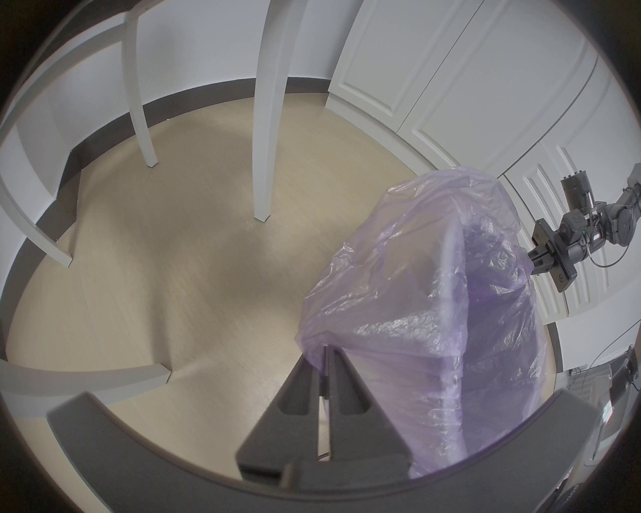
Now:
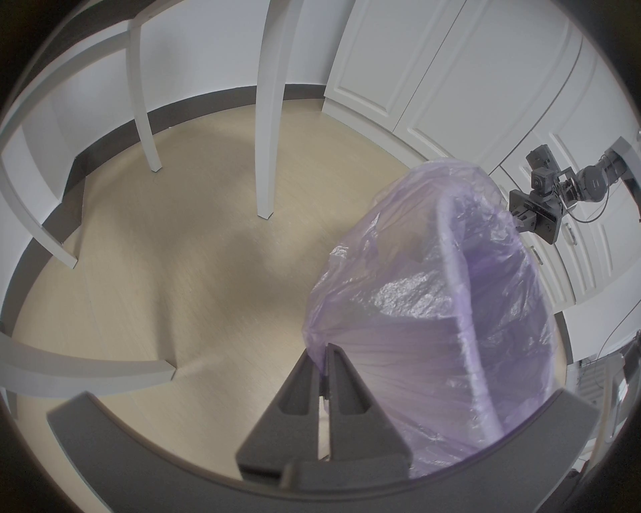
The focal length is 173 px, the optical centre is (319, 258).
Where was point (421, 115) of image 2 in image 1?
[427, 117]
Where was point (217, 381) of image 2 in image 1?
[211, 385]
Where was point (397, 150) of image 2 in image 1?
[400, 151]
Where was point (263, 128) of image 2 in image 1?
[260, 131]
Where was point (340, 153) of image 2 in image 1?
[341, 152]
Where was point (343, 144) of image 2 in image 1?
[345, 143]
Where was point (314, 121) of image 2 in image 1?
[317, 117]
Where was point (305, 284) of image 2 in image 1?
[300, 290]
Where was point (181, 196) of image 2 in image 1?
[176, 195]
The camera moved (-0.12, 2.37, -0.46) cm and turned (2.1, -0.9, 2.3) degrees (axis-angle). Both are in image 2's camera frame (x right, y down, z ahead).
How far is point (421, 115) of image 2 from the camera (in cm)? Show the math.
Match in image 1: (427, 117)
Lens distortion: too large to triangulate
Depth ~ 46.9 cm
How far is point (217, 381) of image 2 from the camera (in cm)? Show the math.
Match in image 1: (211, 385)
Lens distortion: too large to triangulate
Depth ~ 19.6 cm
